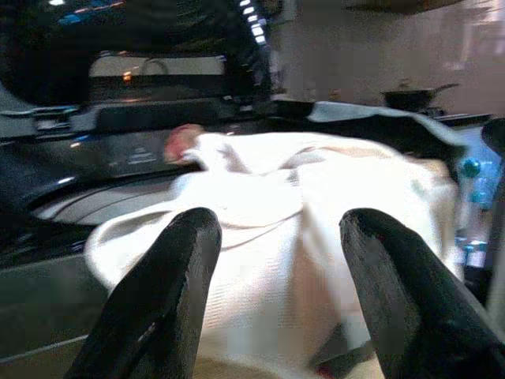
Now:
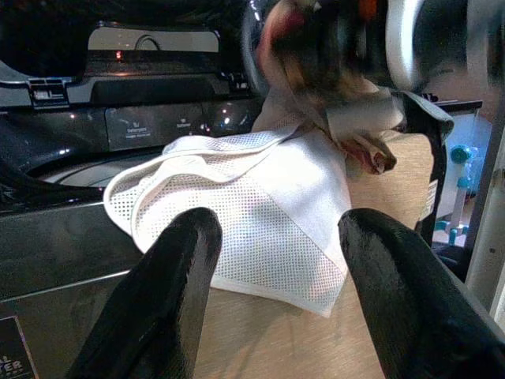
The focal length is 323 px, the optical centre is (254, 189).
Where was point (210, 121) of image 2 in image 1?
hidden
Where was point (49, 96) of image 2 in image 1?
[54, 125]
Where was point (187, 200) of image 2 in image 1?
hidden
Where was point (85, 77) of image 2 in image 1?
[89, 105]
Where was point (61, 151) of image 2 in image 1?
[64, 180]
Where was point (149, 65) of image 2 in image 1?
[153, 91]
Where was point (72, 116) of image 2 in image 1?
[76, 144]
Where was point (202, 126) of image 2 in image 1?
hidden
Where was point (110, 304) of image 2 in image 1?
on the gripper
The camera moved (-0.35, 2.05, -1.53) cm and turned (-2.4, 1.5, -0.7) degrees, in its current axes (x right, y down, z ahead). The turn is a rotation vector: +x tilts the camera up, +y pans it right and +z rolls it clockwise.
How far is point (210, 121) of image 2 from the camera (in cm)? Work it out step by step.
In image 1: hidden, so can't triangulate
Depth ~ 64.8 cm
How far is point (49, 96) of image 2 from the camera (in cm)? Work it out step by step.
In image 1: (54, 125)
Lens distortion: small
With the camera's turn undone = (54, 125) rotated by (2.4, -1.5, 0.7) degrees = (41, 107)
Parallax in y = 107 - 96 = 11 px
Pixels from centre = 107 - 189 = -82 px
Depth = (focal length * move down - pixels from centre * move ahead) / parallax = (323 * 2.05 - (-82) * (-1.53)) / 11 = (662.15 - 125.46) / 11 = 536.69 / 11 = 48.8 cm
